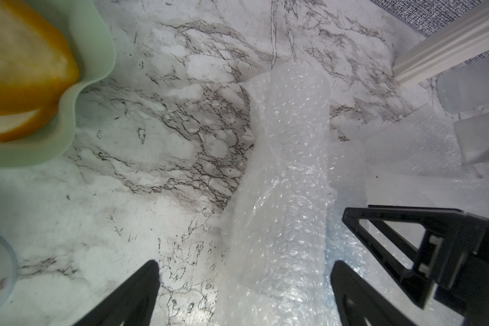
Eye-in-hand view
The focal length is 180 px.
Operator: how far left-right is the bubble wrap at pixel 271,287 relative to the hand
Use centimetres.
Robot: 2.2 cm right or so.
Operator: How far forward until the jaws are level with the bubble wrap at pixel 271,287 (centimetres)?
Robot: Approximately 2.1 cm.
